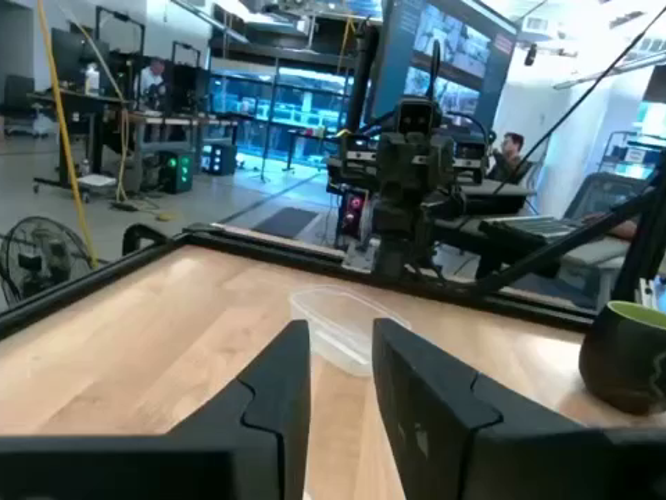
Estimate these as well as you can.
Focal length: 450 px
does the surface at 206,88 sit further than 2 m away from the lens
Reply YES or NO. YES
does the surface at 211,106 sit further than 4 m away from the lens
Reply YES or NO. YES
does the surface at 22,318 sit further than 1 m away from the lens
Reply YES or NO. NO
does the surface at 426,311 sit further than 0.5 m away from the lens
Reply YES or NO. YES
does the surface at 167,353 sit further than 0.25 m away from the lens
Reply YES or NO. YES
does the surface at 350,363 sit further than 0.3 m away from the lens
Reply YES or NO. YES
